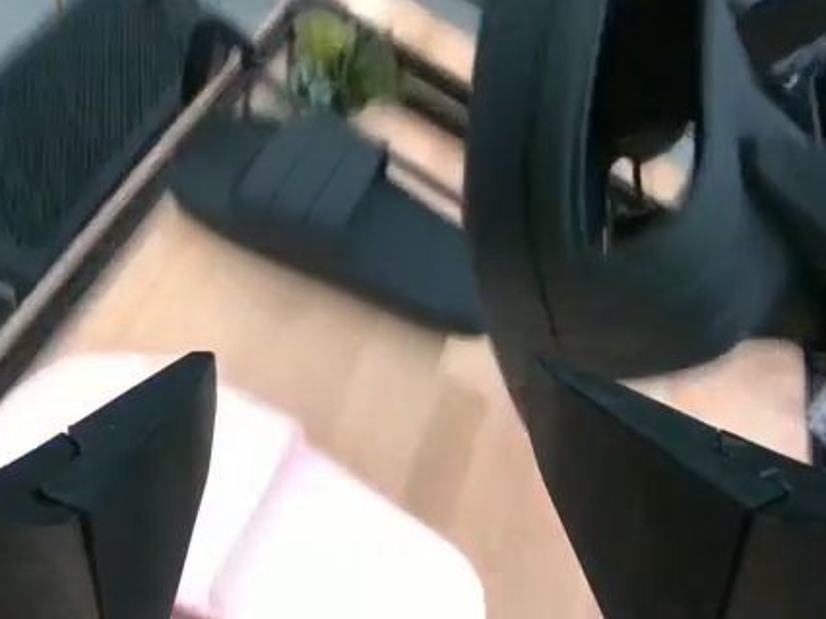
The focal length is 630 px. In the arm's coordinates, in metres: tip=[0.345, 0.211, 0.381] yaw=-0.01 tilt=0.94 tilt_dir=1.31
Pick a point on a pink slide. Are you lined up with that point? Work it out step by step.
Pink slide: pixel (309, 552)
Going straight down, the gripper lands at: (208, 541)
Error right in the picture ≈ 0.052 m
Error up in the picture ≈ 0.003 m
Picture right, in the arm's axes = (cos(yaw), sin(yaw)) = (cos(-0.01), sin(-0.01)) = (1.000, -0.010)
Picture up, in the arm's axes = (-sin(yaw), cos(yaw)) = (0.010, 1.000)
Move = error right × picture right + error up × picture up = 0.052 × (1.000, -0.010) + 0.003 × (0.010, 1.000) = (0.052, 0.002) m
New position = tip + move = (0.345, 0.211) + (0.052, 0.002) = (0.397, 0.213) m
Length of the move = √(0.052² + 0.002²) = 0.052 m
Lined up (within 0.02 m)? 0.052 ≥ 0.02, so no
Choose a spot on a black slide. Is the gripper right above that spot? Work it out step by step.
Black slide: pixel (284, 185)
Going straight down, the gripper lands at: (208, 541)
Error right in the picture ≈ 0.027 m
Error up in the picture ≈ 0.194 m
Picture right, in the arm's axes = (cos(yaw), sin(yaw)) = (cos(-0.01), sin(-0.01)) = (1.000, -0.010)
Picture up, in the arm's axes = (-sin(yaw), cos(yaw)) = (0.010, 1.000)
Move = error right × picture right + error up × picture up = 0.027 × (1.000, -0.010) + 0.194 × (0.010, 1.000) = (0.029, 0.194) m
New position = tip + move = (0.345, 0.211) + (0.029, 0.194) = (0.374, 0.405) m
Length of the move = √(0.029² + 0.194²) = 0.196 m
Lined up (within 0.02 m)? 0.196 ≥ 0.02, so no
